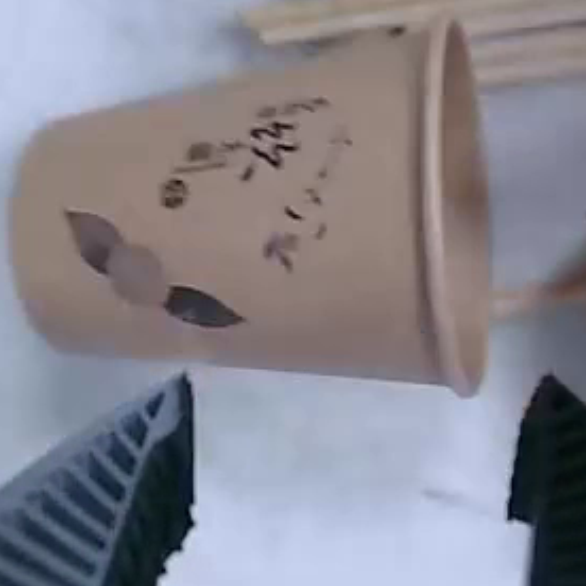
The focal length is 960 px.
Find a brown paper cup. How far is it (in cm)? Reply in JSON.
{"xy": [285, 219], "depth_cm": 16.0}
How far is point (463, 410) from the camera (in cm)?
21.9
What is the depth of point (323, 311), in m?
0.16
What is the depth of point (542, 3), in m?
0.21
